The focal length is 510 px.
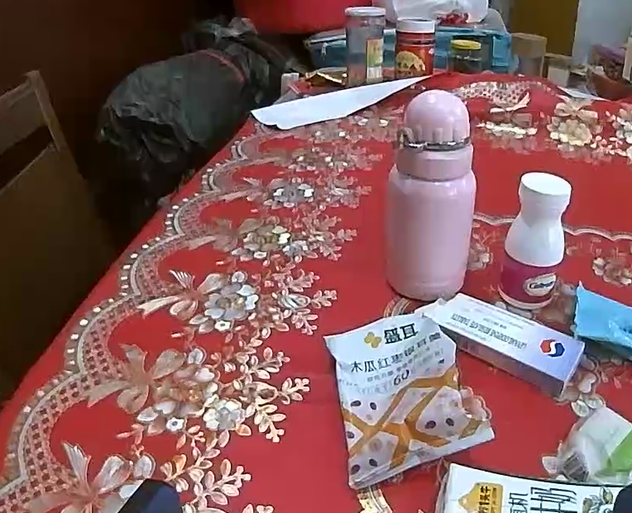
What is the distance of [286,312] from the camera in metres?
0.439

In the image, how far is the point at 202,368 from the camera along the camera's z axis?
0.391 metres

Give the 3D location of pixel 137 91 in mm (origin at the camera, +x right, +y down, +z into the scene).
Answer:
(-328, -308, 859)

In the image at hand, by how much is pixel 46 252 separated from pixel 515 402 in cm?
82.0

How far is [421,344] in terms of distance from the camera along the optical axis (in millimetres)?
348

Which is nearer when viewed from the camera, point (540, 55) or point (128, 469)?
point (128, 469)

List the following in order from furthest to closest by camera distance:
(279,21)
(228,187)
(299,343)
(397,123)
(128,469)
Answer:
1. (279,21)
2. (397,123)
3. (228,187)
4. (299,343)
5. (128,469)

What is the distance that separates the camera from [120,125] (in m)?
0.841

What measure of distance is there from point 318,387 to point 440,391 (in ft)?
0.345

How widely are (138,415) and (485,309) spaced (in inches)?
11.19

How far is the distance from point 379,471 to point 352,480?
0.056 ft

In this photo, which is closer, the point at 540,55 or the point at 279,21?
the point at 540,55

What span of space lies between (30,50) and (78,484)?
852 mm

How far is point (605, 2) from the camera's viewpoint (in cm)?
229.2

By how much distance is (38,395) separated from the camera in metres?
0.379

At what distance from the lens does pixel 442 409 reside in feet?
0.908

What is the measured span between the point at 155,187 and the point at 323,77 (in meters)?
0.419

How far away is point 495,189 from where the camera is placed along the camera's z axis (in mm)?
617

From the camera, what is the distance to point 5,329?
73.2 cm

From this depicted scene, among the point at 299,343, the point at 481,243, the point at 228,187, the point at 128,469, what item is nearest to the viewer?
the point at 128,469

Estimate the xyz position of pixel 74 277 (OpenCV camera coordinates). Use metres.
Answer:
(-0.464, 0.023, 0.900)

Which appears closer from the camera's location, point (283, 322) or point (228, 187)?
point (283, 322)

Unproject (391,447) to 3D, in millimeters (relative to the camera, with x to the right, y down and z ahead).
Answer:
(43, 112, 283)
